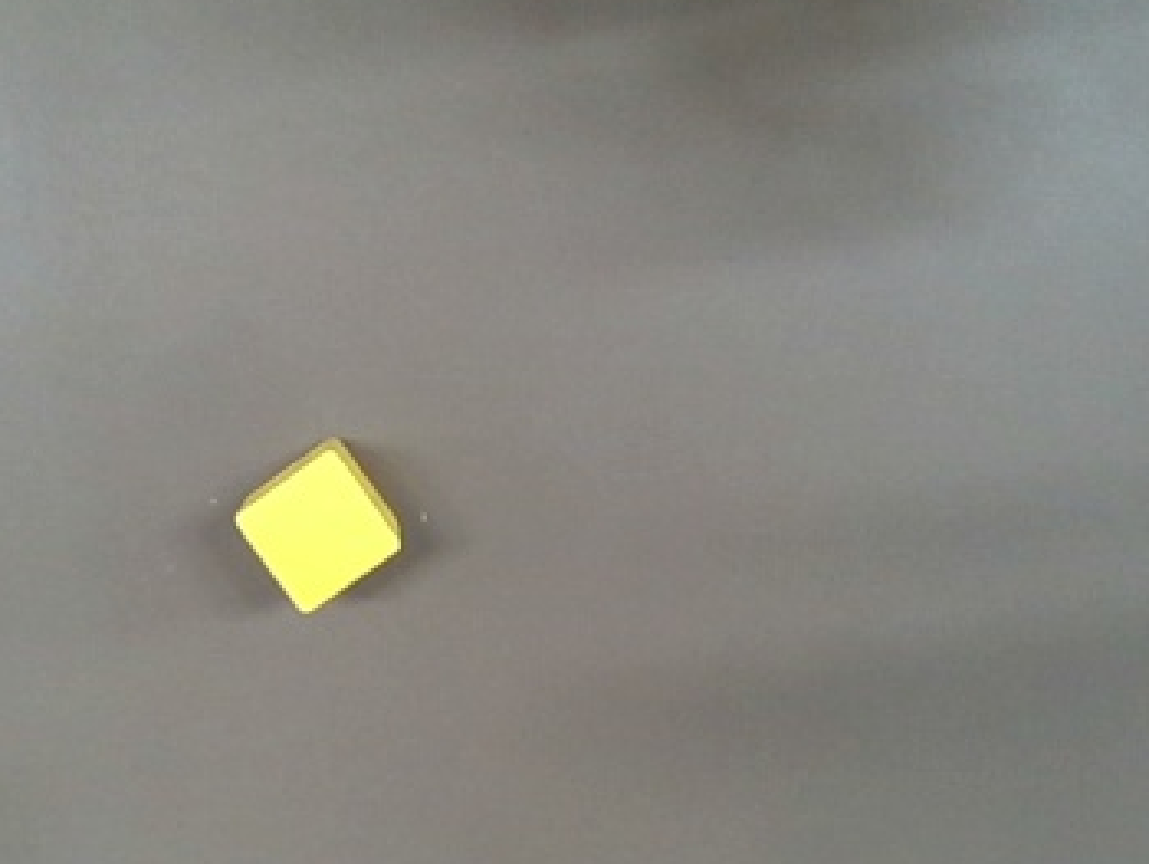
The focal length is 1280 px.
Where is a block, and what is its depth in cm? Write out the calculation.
Pixel: (320, 533)
Edges: (280, 470), (360, 582)
Apparent size = sqrt((360 - 280)^2 + (582 - 470)^2) = 138 px
Real size: about 5.6 cm
Depth = focal length * real size / apparent size = 1280 * 5.6 / 138 = 51.9 cm
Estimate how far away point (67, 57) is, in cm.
52.3
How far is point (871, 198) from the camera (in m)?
0.537
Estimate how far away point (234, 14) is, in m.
0.522
